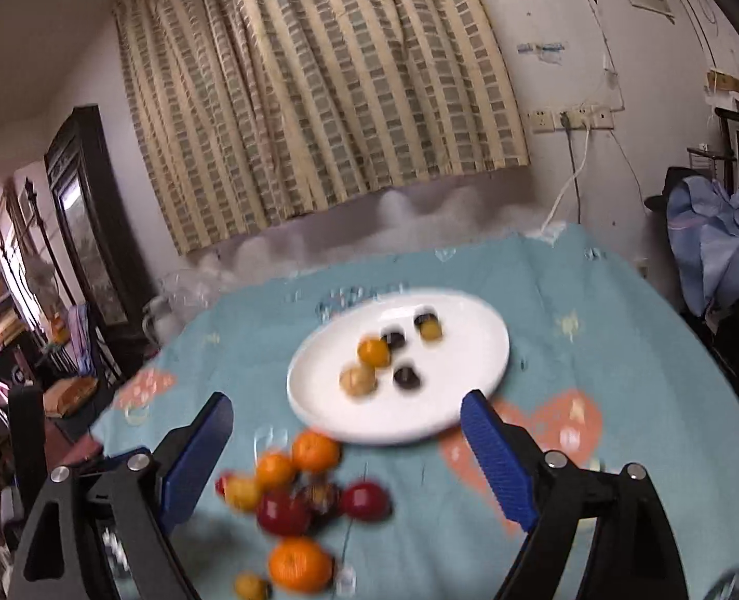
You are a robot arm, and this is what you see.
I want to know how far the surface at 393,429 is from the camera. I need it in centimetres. 29.1 centimetres.
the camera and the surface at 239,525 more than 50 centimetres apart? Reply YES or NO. NO.
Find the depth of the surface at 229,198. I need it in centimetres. 116.6 centimetres.
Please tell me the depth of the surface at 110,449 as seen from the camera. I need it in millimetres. 322 millimetres.
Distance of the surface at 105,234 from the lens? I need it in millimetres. 1158 millimetres.
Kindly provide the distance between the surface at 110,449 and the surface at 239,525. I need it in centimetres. 28.7 centimetres.
